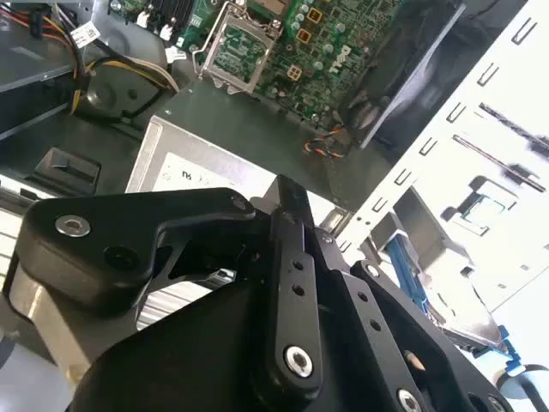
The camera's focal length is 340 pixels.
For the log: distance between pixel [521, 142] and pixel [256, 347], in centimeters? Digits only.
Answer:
40.6
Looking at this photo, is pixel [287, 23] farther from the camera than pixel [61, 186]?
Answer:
yep
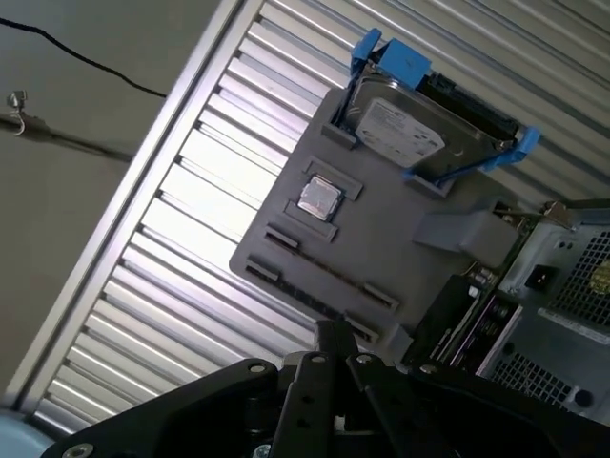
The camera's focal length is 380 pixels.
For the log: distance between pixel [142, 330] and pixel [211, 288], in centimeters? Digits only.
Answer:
8.3
